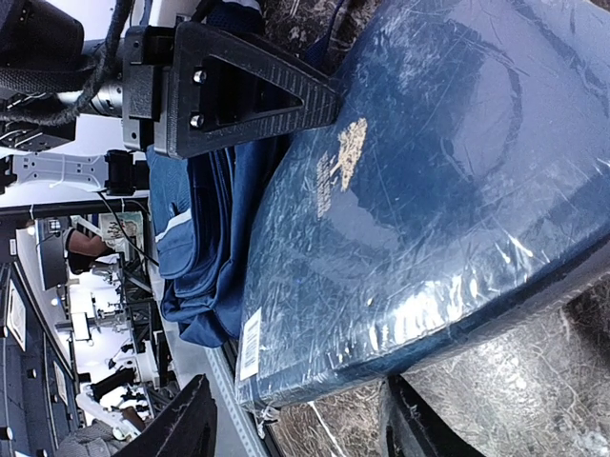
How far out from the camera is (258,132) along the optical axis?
0.145 meters

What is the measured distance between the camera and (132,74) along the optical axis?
129mm

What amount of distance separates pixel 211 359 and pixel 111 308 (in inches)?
127.06

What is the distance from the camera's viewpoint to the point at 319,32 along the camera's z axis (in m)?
0.196

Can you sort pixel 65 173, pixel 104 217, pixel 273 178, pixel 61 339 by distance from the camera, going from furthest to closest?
pixel 61 339
pixel 104 217
pixel 65 173
pixel 273 178

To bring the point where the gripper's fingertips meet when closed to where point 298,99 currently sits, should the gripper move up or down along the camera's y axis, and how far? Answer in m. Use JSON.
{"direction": "up", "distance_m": 0.111}

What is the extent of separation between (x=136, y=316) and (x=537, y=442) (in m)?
3.540

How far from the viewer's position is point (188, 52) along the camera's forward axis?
0.124m

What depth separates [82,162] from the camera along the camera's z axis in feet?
1.587

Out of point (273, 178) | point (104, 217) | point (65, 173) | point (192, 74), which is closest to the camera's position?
point (192, 74)

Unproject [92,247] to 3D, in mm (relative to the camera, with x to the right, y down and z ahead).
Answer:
(-1026, 92, 1429)

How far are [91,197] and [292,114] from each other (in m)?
0.871

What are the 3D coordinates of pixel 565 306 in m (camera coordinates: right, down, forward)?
(0.101, 0.029, 0.092)

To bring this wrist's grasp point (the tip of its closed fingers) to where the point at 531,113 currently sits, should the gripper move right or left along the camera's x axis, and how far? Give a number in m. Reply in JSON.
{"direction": "right", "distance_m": 0.046}

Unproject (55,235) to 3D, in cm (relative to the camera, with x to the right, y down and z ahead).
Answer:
(-87.3, 2.5, 96.5)

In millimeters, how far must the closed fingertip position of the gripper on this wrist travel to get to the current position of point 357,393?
124

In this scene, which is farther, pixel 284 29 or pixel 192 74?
pixel 284 29

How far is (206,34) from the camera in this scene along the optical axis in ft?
0.398

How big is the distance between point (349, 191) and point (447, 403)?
0.119 m

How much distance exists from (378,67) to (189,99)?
8.4 cm

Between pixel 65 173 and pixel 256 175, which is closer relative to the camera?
pixel 256 175

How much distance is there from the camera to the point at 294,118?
141mm

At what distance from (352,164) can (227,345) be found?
1.117 feet

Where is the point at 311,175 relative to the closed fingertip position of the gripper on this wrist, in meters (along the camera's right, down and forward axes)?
(0.007, -0.078, 0.063)

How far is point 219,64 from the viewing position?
0.138 m

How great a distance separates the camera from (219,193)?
0.838 feet

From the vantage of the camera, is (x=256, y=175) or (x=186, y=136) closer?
(x=186, y=136)
